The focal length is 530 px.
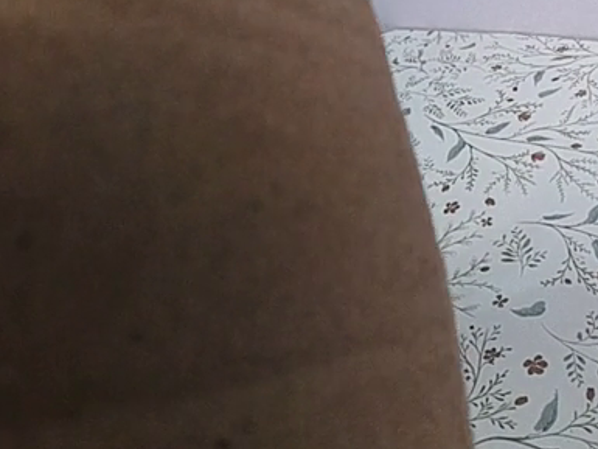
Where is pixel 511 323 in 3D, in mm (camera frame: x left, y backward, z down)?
(-165, -384, 77)

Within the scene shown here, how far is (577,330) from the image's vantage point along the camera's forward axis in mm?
350

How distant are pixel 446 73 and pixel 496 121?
15.5cm

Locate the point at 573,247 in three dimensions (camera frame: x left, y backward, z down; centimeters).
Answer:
(-22.9, -40.2, 2.2)

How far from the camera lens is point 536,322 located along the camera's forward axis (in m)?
0.374

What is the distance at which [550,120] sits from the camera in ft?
1.712

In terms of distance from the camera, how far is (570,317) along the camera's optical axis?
1.185ft

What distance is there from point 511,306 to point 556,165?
6.57 inches

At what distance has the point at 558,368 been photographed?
338 millimetres

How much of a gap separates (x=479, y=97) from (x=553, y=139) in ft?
0.458

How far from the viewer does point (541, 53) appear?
0.618 meters

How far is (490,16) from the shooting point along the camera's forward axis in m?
0.701

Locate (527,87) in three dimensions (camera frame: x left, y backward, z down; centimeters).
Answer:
(-27.6, -58.1, -15.9)

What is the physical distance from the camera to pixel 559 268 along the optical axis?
0.395 metres

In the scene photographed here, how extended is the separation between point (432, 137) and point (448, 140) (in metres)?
0.024

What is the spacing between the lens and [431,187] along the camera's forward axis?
543 millimetres
